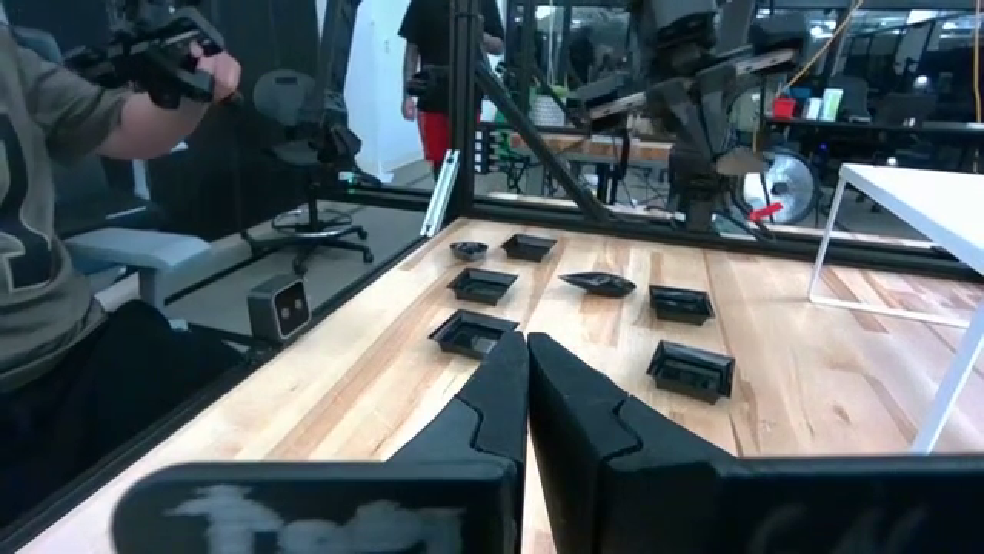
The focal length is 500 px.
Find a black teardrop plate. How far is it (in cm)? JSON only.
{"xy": [609, 285], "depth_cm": 57.0}
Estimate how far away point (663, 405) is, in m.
0.38
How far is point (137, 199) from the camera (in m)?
1.56
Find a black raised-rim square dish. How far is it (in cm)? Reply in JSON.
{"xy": [469, 333], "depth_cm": 45.2}
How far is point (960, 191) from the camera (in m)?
0.40
